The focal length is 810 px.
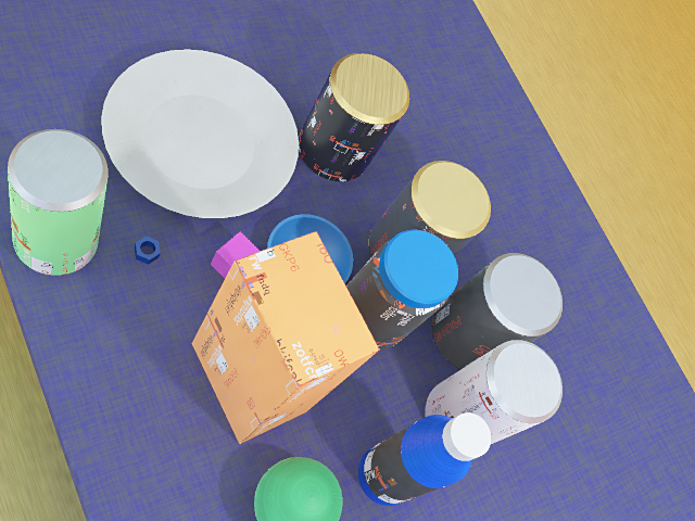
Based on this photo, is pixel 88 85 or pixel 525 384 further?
pixel 88 85

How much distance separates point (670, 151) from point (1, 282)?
1663mm

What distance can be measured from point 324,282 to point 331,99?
219 millimetres

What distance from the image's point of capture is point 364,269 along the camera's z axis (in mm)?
664

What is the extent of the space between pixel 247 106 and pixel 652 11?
6.406 ft

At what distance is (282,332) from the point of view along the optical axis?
0.510 meters

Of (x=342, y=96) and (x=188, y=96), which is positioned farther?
(x=188, y=96)

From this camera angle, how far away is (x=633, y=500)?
74.5 cm

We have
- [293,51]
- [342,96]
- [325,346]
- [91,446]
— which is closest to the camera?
[325,346]

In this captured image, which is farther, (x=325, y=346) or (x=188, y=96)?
(x=188, y=96)

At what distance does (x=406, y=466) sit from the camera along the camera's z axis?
0.583 metres

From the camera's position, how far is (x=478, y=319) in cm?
66.9

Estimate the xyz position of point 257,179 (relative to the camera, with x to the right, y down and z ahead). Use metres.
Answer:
(-0.082, -0.074, 0.740)

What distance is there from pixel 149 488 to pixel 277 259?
0.218 m

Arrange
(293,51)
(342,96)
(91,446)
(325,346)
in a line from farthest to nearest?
(293,51), (342,96), (91,446), (325,346)

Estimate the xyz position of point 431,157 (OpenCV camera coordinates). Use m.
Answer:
(0.087, -0.106, 0.831)

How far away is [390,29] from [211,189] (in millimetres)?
299

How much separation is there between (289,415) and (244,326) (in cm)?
11.7

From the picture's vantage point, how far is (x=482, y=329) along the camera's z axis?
2.199ft

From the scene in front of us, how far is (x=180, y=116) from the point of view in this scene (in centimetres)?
74.7

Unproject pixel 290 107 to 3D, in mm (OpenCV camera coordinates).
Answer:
(-56, -151, 798)

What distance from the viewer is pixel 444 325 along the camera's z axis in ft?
2.358

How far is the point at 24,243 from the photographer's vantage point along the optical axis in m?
0.610
